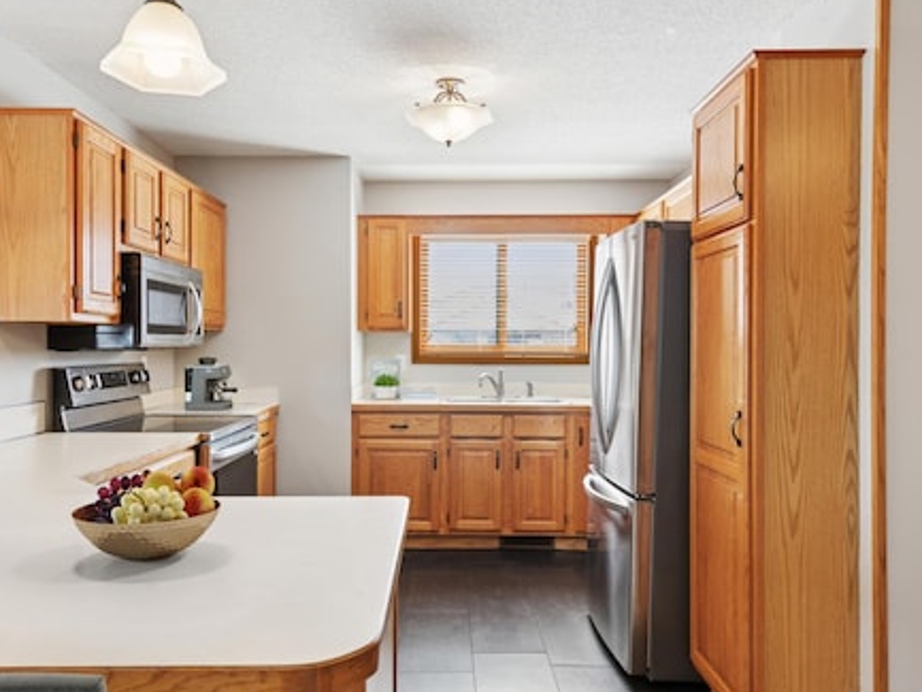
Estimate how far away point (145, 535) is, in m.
1.217
